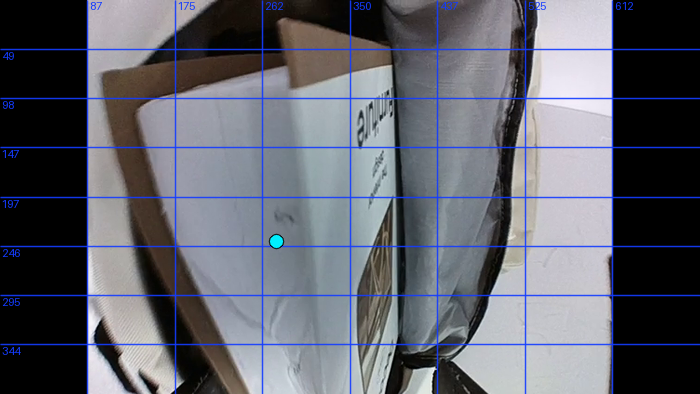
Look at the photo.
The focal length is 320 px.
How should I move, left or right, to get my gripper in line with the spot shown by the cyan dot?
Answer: left
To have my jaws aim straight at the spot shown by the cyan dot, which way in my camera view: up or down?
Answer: up
